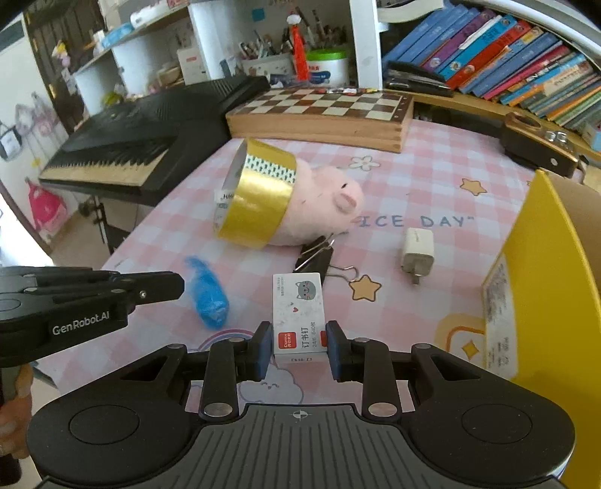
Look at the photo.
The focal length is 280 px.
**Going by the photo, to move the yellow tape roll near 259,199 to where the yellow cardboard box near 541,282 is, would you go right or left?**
right

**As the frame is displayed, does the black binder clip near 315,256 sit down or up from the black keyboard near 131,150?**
down

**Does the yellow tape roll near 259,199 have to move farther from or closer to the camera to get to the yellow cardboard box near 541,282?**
closer

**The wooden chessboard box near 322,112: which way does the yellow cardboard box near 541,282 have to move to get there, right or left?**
left

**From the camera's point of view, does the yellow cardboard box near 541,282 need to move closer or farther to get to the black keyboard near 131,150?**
farther

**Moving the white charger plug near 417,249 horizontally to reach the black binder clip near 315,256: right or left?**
left

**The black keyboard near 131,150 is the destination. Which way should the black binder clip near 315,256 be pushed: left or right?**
left

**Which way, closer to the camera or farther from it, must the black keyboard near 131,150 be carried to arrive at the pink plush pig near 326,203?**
closer

